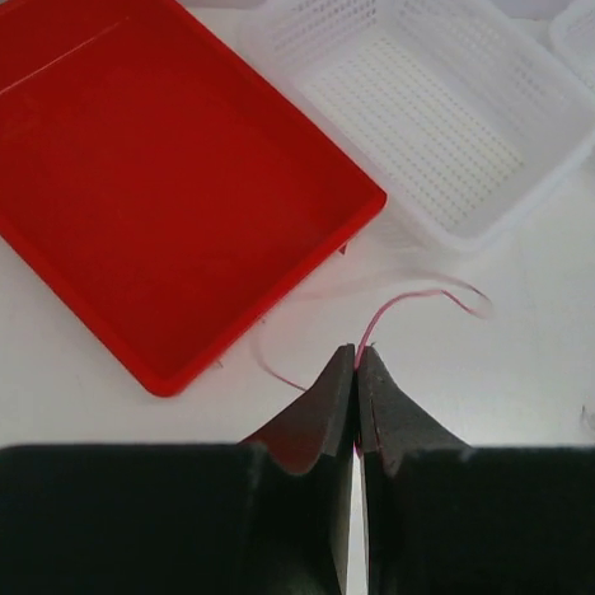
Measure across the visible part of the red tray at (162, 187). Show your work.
Real size ≈ 28.7 cm
Opposite edges: (22, 256), (234, 54)
Apparent size = sqrt((234 - 22)^2 + (256 - 54)^2) = 293 px
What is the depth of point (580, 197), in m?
0.620
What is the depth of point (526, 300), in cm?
56.7
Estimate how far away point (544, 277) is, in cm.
57.9
